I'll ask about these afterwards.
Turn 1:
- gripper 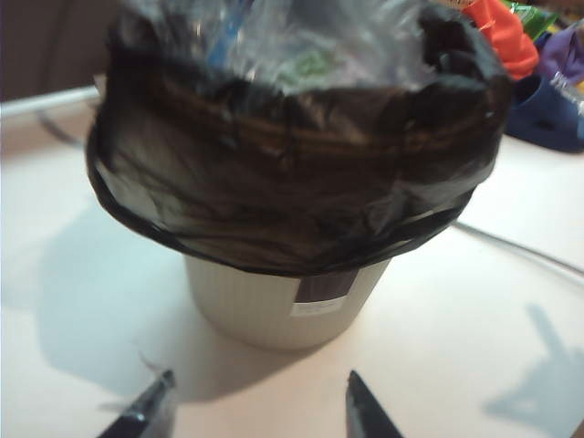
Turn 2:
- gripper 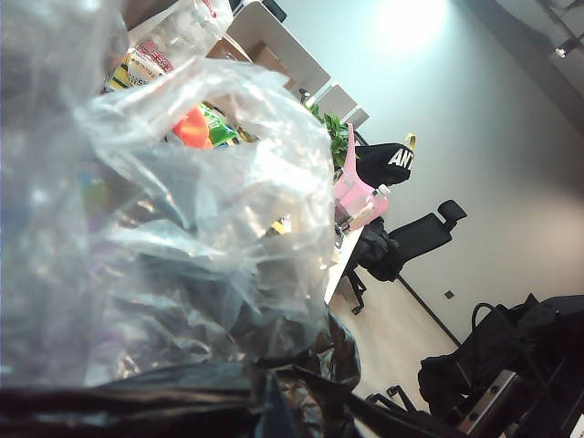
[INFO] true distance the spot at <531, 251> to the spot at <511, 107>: 144.7 cm.
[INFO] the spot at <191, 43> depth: 81.7 cm.
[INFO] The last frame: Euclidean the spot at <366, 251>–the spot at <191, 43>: 231.1 cm.
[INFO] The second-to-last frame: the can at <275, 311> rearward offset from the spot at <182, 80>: 12.5 cm.
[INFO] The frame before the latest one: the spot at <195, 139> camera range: 19.6 cm.
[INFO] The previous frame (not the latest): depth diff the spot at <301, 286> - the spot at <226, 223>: 6.7 cm.
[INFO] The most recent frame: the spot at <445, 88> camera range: 410.9 cm.
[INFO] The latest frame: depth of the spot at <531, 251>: 419.8 cm.
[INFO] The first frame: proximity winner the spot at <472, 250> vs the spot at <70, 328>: The spot at <70, 328>.
